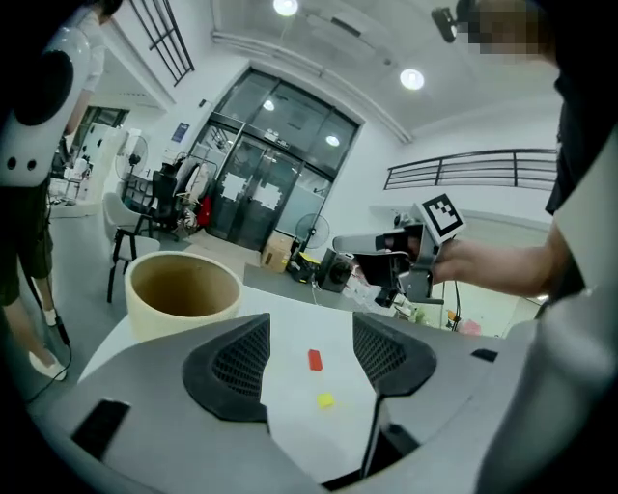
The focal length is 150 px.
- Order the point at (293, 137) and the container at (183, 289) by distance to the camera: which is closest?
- the container at (183, 289)
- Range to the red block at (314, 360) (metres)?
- 0.329 metres
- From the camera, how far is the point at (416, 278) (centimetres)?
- 17.8 centimetres
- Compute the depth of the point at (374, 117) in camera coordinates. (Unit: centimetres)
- 328.1 centimetres
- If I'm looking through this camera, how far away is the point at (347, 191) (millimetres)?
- 3561 millimetres
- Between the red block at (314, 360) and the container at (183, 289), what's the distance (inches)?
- 14.1 inches
